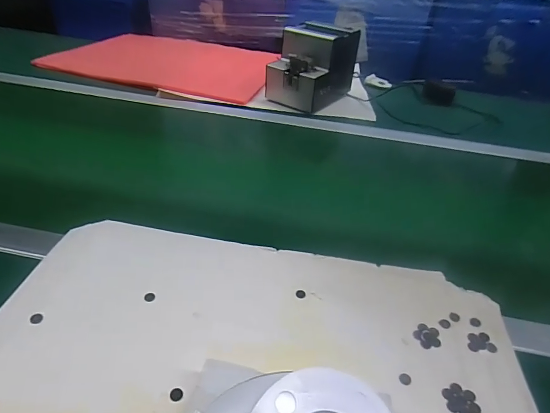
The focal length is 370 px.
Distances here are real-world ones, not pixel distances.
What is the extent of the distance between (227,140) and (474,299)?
1.020 metres

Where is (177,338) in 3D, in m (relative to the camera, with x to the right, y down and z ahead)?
(-0.098, 0.131, 0.372)

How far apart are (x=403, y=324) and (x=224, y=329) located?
0.180m

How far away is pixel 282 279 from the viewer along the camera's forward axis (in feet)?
1.356

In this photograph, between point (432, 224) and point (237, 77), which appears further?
point (432, 224)

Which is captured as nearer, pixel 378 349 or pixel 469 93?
pixel 378 349

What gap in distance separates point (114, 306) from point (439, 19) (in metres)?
1.087

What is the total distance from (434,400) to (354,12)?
103.2 centimetres

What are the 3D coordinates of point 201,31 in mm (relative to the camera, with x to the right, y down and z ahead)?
(-223, -526, 1124)

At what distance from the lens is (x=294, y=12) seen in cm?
108.3

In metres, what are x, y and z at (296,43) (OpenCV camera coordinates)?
(0.047, -0.346, 0.791)

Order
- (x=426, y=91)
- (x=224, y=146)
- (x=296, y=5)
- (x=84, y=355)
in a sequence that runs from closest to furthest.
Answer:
(x=84, y=355) < (x=426, y=91) < (x=296, y=5) < (x=224, y=146)

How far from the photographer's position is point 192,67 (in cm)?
103.9

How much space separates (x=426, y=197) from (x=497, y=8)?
2.992 ft

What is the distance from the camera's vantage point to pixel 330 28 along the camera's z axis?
0.823m

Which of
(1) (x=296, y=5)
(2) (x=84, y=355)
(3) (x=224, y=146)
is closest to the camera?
(2) (x=84, y=355)

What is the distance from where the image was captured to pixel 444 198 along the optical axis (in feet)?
5.371

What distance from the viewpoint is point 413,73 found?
113.3 cm

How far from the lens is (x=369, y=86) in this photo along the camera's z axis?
38.52 inches

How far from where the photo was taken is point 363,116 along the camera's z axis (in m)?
0.811

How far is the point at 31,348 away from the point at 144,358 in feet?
0.317

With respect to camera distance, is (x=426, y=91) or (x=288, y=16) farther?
(x=288, y=16)

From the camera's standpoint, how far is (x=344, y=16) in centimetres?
106.9
